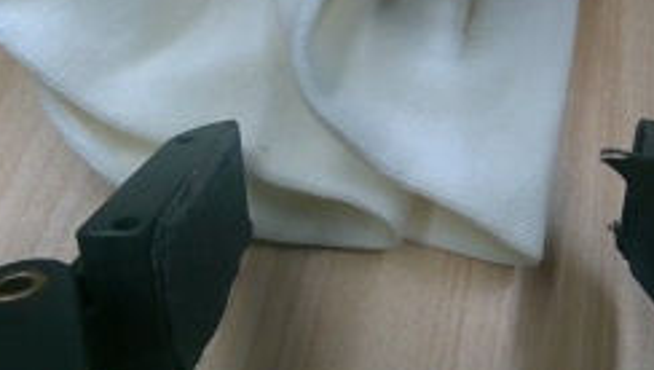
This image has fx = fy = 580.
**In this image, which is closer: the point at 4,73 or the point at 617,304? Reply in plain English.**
The nearer to the camera, of the point at 4,73 and the point at 617,304, is the point at 617,304.

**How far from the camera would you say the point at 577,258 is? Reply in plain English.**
The image puts the point at 577,258 at a depth of 10.7 cm.

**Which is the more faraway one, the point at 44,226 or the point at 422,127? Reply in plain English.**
Between the point at 44,226 and the point at 422,127, the more distant from the lens is the point at 44,226.

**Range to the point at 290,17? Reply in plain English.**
The image puts the point at 290,17 at a depth of 8.5 cm.

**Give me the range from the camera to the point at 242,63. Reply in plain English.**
The z-distance from the camera to the point at 242,63 is 9.4 cm.

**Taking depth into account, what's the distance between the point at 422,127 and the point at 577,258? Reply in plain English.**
distance from the point at 422,127 to the point at 577,258 is roughly 4.6 cm

